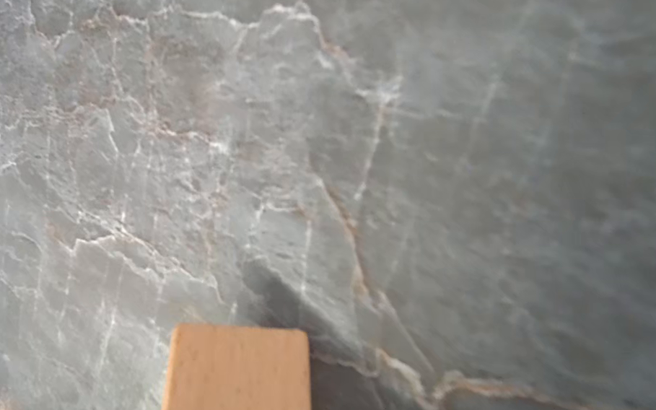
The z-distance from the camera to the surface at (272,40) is 10.9 cm.
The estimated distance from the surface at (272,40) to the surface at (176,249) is 5.1 cm.
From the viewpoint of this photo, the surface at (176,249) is 11.8 cm away.
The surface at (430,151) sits 9.7 cm from the camera.
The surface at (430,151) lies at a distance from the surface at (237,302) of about 5.1 cm.
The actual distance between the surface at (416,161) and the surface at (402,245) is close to 1.5 cm.
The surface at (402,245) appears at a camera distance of 9.8 cm.
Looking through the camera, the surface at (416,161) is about 9.7 cm away.
